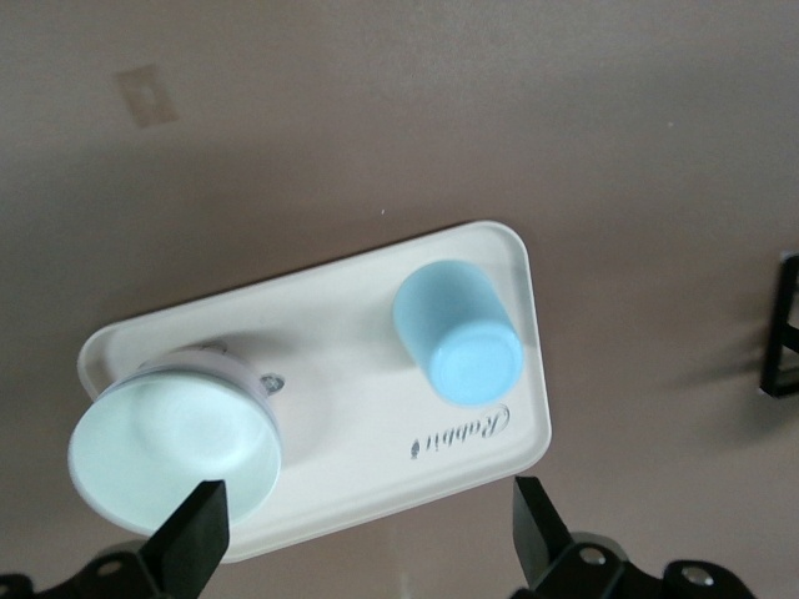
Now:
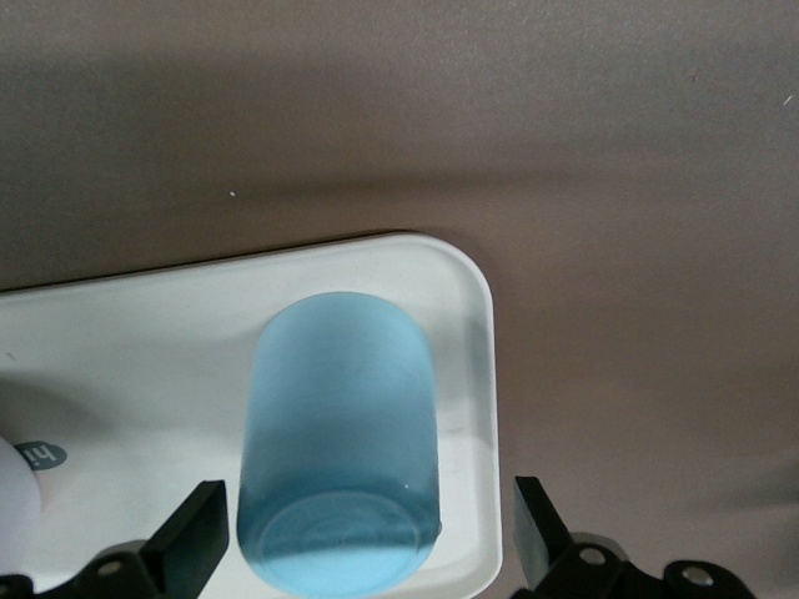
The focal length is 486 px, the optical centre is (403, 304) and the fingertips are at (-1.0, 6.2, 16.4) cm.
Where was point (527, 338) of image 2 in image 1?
[549, 275]
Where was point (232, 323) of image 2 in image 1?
[382, 286]
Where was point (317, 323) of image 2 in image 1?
[436, 275]
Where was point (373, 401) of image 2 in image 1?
[482, 299]
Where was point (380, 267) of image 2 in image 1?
[462, 243]
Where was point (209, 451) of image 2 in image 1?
[369, 370]
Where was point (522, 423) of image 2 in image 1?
[552, 335]
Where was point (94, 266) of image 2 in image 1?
[306, 261]
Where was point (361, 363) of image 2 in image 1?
[466, 285]
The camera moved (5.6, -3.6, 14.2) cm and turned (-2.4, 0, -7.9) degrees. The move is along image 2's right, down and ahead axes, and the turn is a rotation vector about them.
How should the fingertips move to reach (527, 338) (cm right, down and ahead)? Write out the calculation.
In image 1: (549, 275)
Lens distortion: small
With the camera's turn undone = (549, 275) rotated by (2.4, 0, 7.9) degrees = (553, 275)
Disparity in y = 275 - 338 = -63 px
Pixels from centre = 275 - 304 = -29 px
Depth = (focal length * move down - pixels from centre * move ahead) / disparity = (486 * (-3.6) - (-29) * 14.2) / (-63) = (-1749.6 - (-411.8)) / (-63) = -1337.8 / (-63) = 21.2 cm
Right of the camera = (x - centre x) * depth / focal length = (527 - 403) * 21.2 / 486 = 5.4 cm
Down from the camera = (y - centre y) * depth / focal length = (338 - 304) * 21.2 / 486 = 1.5 cm
Offset = (right, down, depth) - fingertips = (5.4, 1.5, 21.2) - (-1.0, 6.2, 16.4) = (6.4, -4.7, 4.8) cm
Between the fingers? no
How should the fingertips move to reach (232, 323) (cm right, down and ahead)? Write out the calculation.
In image 1: (382, 286)
Lens distortion: small
With the camera's turn undone = (382, 286) rotated by (2.4, 0, 7.9) degrees = (386, 263)
Disparity in x = 386 - 232 = 154 px
Pixels from centre = 386 - 403 = -17 px
Depth = (focal length * move right - pixels from centre * move ahead) / disparity = (486 * 5.6 - (-17) * 14.2) / 154 = (2721.6 - (-241.4)) / 154 = 2963 / 154 = 19.2 cm
Right of the camera = (x - centre x) * depth / focal length = (232 - 403) * 19.2 / 486 = -6.8 cm
Down from the camera = (y - centre y) * depth / focal length = (323 - 304) * 19.2 / 486 = 0.8 cm
Offset = (right, down, depth) - fingertips = (-6.8, 0.8, 19.2) - (-1.0, 6.2, 16.4) = (-5.8, -5.4, 2.8) cm
Between the fingers? no
